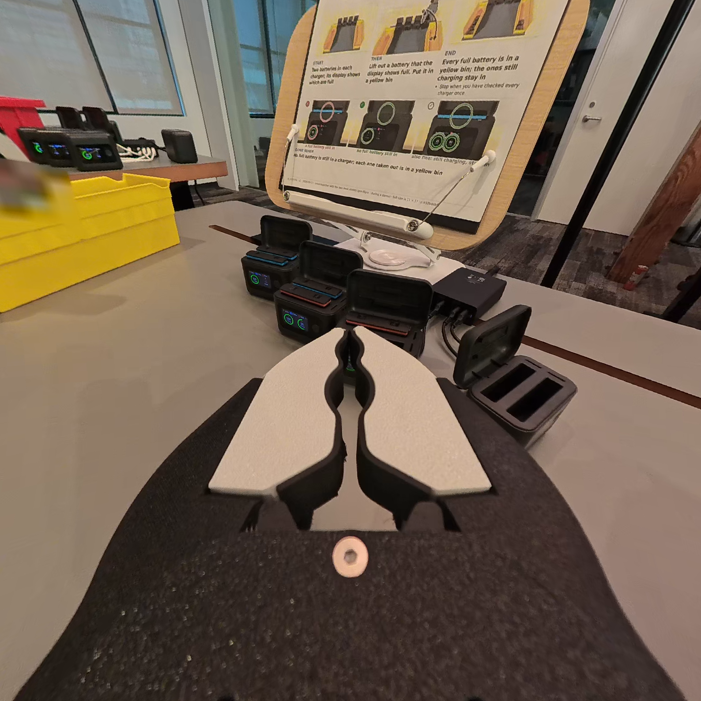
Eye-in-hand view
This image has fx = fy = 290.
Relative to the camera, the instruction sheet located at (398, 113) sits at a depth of three hundred twenty-two millimetres.
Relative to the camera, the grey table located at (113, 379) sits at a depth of two hundred seventy-one millimetres.
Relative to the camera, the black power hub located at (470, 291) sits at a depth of three hundred seventy-one millimetres.
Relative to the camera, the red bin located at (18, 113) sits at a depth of five hundred ninety-one millimetres.
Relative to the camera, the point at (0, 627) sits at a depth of one hundred forty-two millimetres.
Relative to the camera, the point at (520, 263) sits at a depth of two thousand two hundred sixty-five millimetres.
